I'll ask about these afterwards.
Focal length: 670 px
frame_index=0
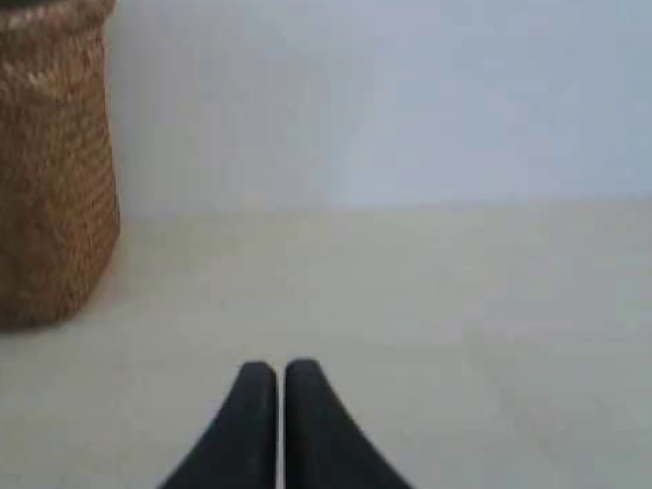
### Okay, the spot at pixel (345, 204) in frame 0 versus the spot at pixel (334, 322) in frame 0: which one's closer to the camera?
The spot at pixel (334, 322) in frame 0.

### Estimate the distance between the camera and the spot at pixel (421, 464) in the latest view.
Approx. 0.39 m.

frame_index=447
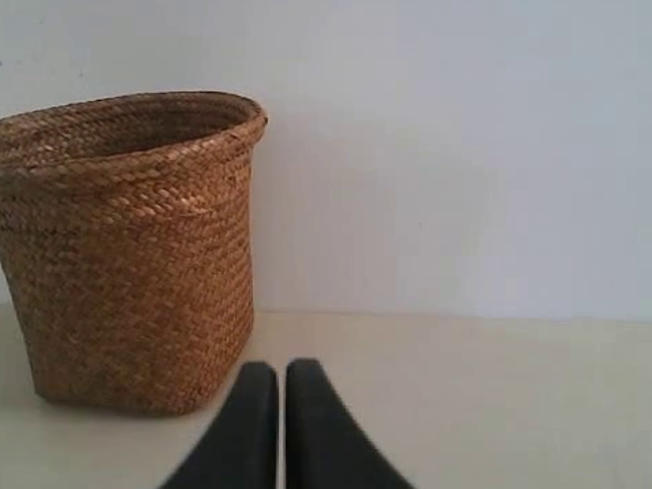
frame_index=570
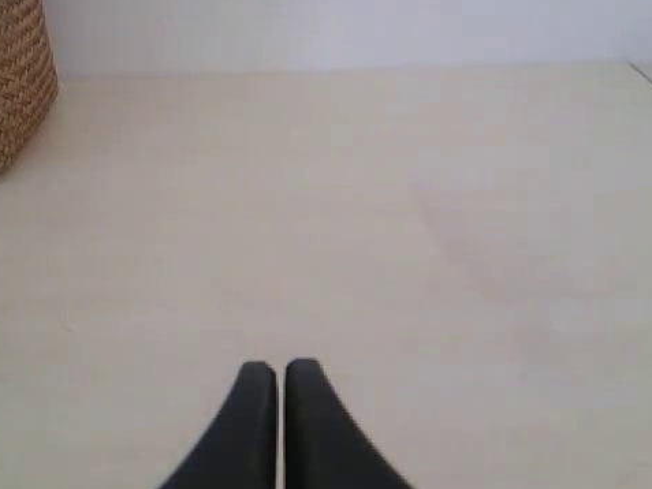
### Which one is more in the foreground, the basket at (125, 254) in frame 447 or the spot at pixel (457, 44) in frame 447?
The basket at (125, 254) in frame 447.

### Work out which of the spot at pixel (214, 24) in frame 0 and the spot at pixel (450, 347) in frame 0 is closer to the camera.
The spot at pixel (450, 347) in frame 0.

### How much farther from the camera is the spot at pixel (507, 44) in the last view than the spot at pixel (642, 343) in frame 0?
0.18 m.

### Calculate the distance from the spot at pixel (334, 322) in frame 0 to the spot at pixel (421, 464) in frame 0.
Approx. 0.15 m.

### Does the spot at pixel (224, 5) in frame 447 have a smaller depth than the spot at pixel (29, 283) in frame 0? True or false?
False.

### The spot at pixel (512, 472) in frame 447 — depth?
Approx. 0.49 m.

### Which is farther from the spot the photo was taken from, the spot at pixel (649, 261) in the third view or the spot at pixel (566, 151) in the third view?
The spot at pixel (566, 151) in the third view.

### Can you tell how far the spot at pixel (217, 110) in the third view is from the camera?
Approx. 0.59 m.

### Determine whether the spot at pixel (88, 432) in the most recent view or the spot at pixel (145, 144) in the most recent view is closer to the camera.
The spot at pixel (88, 432) in the most recent view.

